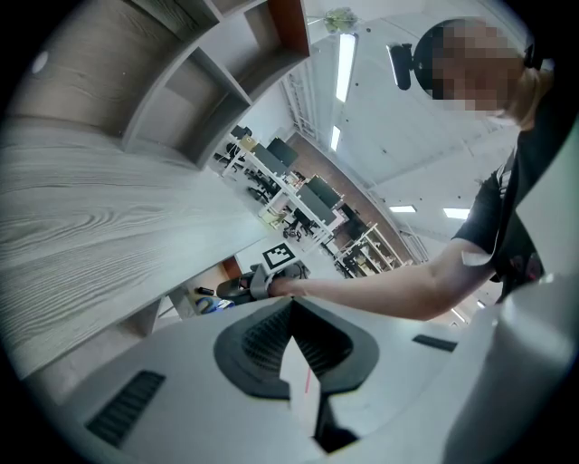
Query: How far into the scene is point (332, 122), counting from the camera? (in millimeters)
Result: Estimated at 2833 mm.
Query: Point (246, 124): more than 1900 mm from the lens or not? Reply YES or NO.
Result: YES.
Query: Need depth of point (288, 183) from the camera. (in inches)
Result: The camera is 97.5 in from point (288, 183).
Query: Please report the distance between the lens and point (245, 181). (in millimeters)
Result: Depth: 3438 mm.
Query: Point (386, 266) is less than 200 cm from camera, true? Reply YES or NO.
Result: NO.
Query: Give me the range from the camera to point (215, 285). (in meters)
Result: That's 0.387 m.
